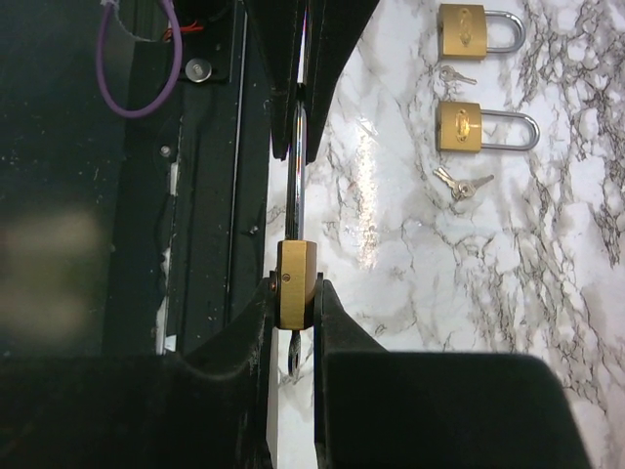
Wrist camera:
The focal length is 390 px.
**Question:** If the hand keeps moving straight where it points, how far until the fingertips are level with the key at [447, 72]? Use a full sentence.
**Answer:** Looking down the gripper's axis, the fingertips are behind the key at [447, 72] by 35.1 centimeters.

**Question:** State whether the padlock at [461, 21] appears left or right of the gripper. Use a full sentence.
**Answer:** The lateral correction needed for the padlock at [461, 21] is to the right.

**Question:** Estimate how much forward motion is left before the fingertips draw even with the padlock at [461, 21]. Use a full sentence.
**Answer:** Along where the gripper points, the separation between its tips and the padlock at [461, 21] is 39.0 centimeters.

